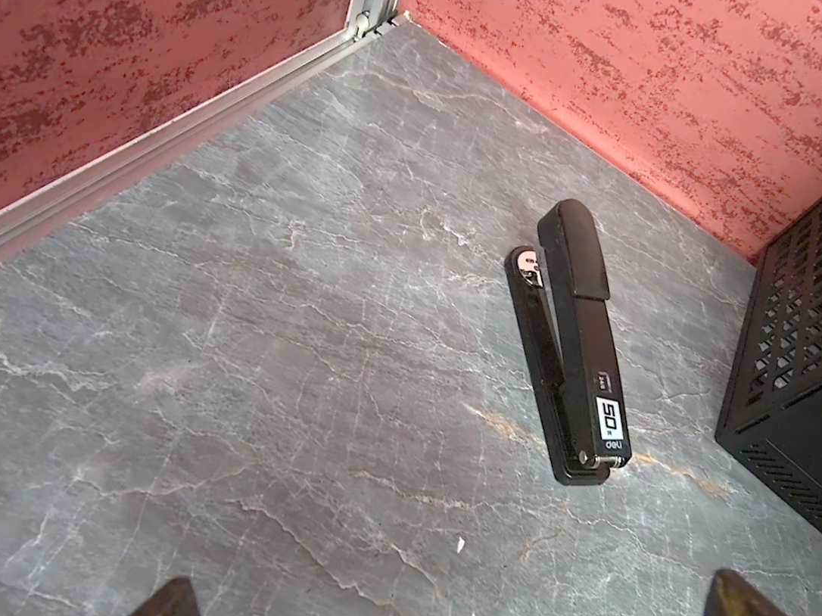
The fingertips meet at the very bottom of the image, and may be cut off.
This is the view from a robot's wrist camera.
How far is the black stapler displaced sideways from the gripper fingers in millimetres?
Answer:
66 mm to the right.
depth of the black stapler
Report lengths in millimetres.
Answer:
270 mm.
